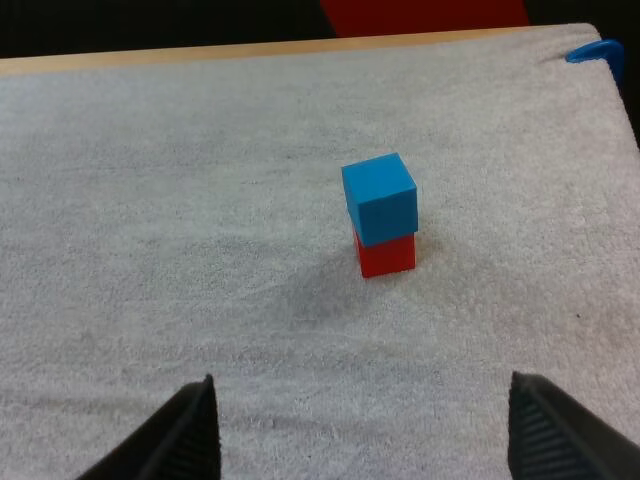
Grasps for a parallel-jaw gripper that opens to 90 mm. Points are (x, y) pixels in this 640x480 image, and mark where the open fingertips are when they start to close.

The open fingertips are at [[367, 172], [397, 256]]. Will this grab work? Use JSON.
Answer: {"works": true}

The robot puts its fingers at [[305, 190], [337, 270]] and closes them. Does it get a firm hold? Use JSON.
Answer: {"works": false, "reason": "misses"}

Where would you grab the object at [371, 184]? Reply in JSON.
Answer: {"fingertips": [[336, 223], [424, 199]]}

